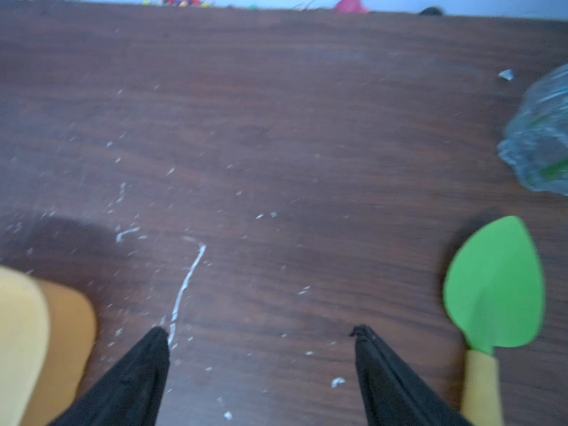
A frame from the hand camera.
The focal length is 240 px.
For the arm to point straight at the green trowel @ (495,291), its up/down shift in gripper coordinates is 0.067 m down.
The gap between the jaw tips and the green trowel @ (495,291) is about 0.241 m.
